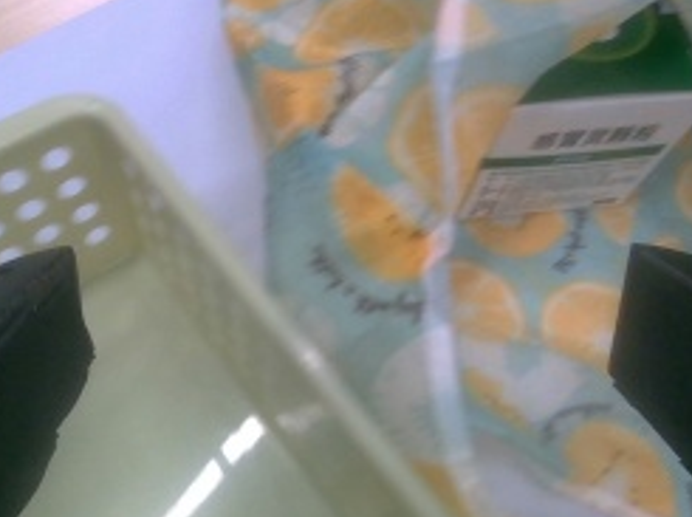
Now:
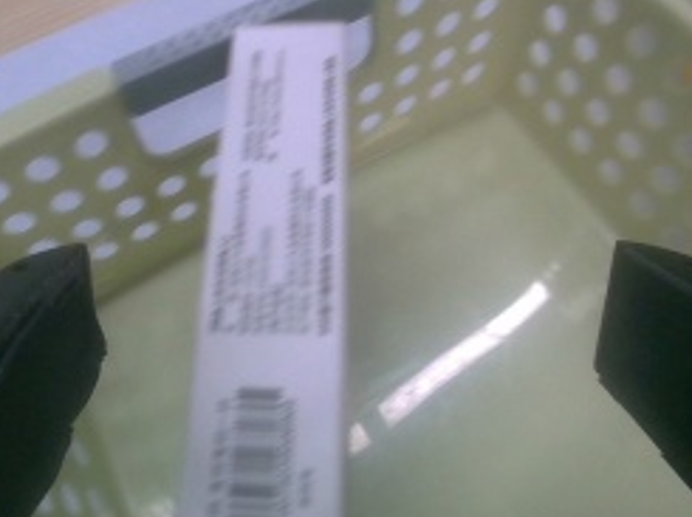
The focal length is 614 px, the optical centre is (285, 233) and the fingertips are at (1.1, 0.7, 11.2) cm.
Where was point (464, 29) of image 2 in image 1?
[57, 208]
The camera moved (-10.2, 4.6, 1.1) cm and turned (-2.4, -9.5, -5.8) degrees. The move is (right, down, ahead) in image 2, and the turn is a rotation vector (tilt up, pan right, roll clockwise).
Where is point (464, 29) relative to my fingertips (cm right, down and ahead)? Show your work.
Same point in image 1: (57, 208)
Lens distortion: small
Without the rotation = (57, 208) rotated by (2.4, 9.5, 5.8) degrees = (171, 167)
Parallax in x = 171 - 464 = -293 px
Pixels from centre = 171 - 285 = -114 px
Depth = (focal length · move right - pixels from centre · move ahead) / parallax = (614 · (-10.2) - (-114) · 1.1) / (-293) = (-6262.8 - (-125.4)) / (-293) = -6137.4 / (-293) = 20.9 cm
Right of the camera = (x - centre x) · depth / focal length = (464 - 285) · 20.9 / 614 = 6.1 cm
Down from the camera = (y - centre y) · depth / focal length = (29 - 233) · 20.9 / 614 = -6.9 cm
From the fingertips = (right, down, depth) - fingertips = (6.1, -6.9, 20.9) - (1.1, 0.7, 11.2) = (5.0, -7.6, 9.7) cm
Is that point where the fingertips would close? no
